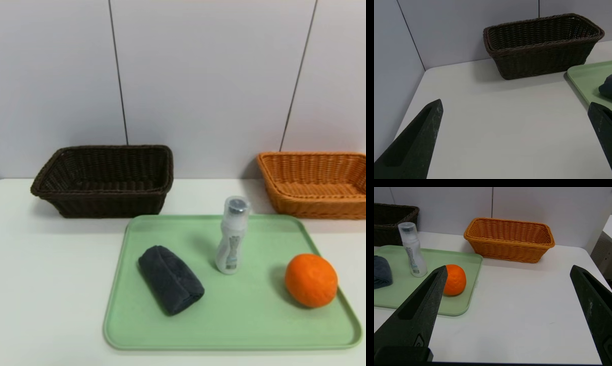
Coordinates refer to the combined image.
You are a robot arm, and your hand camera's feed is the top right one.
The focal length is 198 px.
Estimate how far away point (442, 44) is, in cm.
64.3
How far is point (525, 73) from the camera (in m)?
0.542
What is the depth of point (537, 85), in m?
0.518
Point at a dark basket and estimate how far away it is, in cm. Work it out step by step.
Location: (542, 44)
Edges: (489, 55), (604, 35)
Apparent span = √((604 - 489)² + (55 - 35)²) = 117 px
True span ≈ 28.0 cm
Depth = focal length × true span / apparent span = 198 × 28.0 / 117 = 47.4 cm
